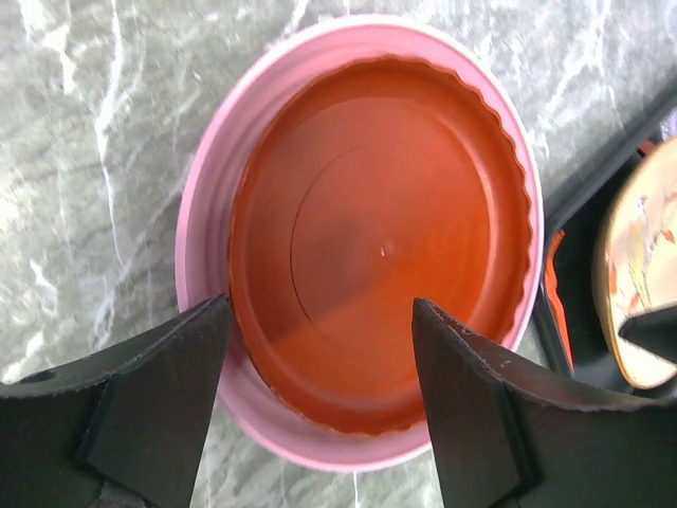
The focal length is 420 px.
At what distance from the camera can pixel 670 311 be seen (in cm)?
20.6

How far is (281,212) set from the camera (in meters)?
0.177

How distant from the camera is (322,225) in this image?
18.9 centimetres

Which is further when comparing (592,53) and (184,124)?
(592,53)

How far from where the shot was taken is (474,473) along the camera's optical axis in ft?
0.265

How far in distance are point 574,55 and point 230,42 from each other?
0.243 metres

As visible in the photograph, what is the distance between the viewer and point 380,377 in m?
0.213

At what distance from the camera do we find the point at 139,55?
0.149 metres

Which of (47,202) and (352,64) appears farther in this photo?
(352,64)

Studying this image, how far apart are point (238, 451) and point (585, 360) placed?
26.6 cm

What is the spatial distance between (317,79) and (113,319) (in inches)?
4.73

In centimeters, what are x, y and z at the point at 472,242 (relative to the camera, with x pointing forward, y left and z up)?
(23.3, -7.6, 0.8)

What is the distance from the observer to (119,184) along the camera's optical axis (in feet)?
0.491

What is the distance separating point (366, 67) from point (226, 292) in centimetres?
11.0

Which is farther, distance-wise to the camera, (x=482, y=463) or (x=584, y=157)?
(x=584, y=157)

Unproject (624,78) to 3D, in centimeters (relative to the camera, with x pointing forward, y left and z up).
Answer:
(31.7, -22.3, 13.8)

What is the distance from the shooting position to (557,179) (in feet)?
0.938

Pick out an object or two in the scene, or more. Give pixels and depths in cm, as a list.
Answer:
- pink plate (206,212): 14.7 cm
